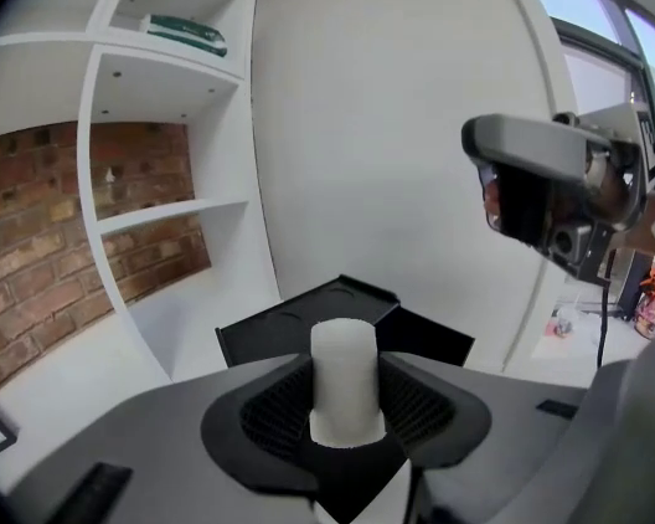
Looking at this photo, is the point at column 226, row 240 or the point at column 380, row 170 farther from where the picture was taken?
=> The point at column 380, row 170
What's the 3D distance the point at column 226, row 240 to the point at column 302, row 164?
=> Approximately 405 mm
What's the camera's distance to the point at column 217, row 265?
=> Approximately 505 mm
